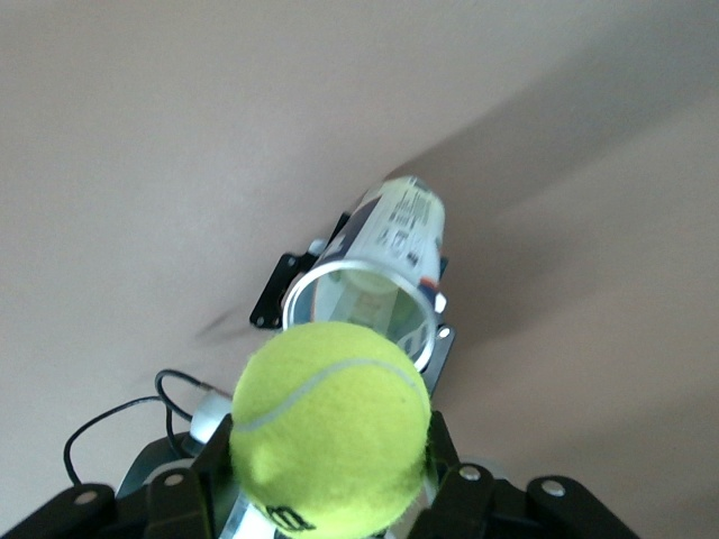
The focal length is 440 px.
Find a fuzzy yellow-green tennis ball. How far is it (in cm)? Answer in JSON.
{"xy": [331, 425], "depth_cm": 10.5}
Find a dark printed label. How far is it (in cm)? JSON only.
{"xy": [353, 234], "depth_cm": 23.9}
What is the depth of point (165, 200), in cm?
42.6
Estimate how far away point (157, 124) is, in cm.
39.4
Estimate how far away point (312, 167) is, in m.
0.388
